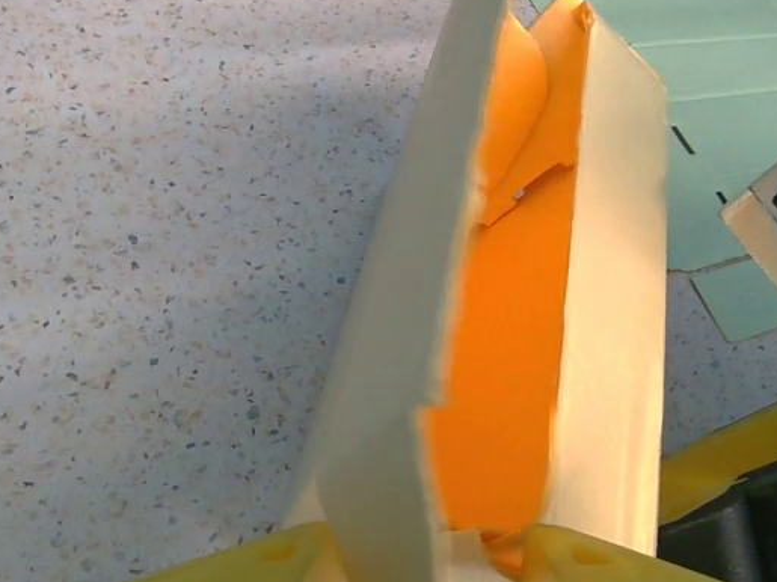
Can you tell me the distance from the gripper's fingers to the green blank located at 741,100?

approximately 35.1 cm

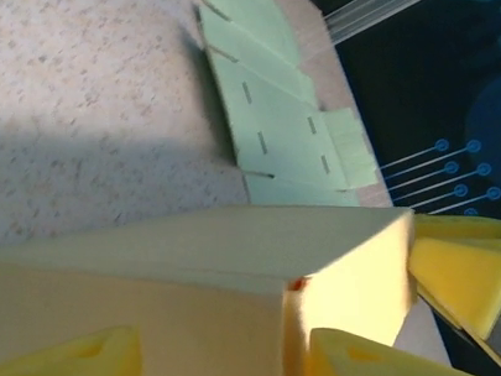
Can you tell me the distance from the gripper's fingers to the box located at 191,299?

approximately 1.3 cm

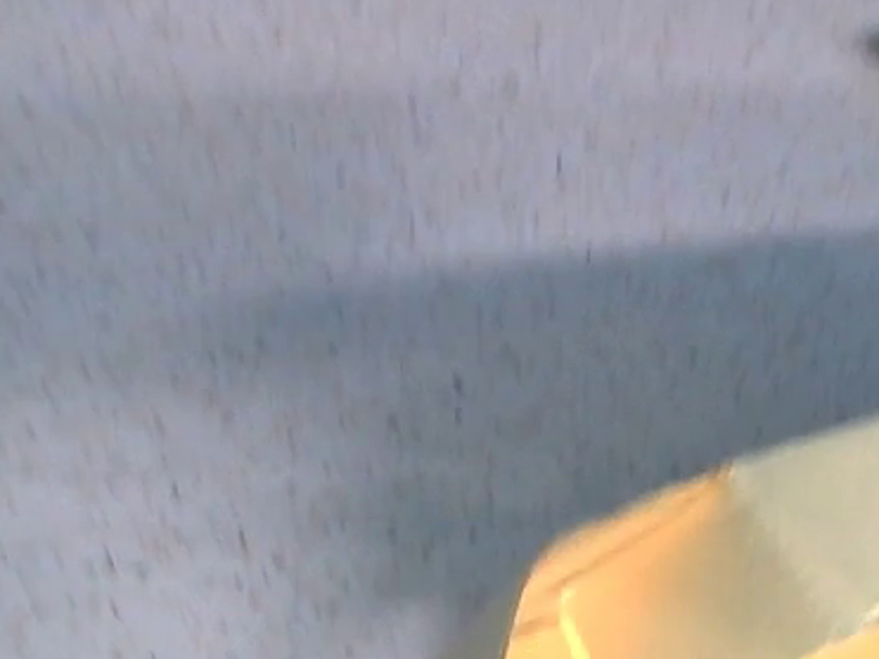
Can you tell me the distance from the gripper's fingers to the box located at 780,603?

approximately 10.4 cm

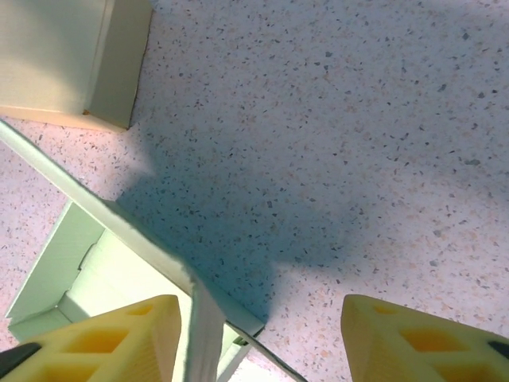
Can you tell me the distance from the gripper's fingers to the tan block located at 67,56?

approximately 22.6 cm

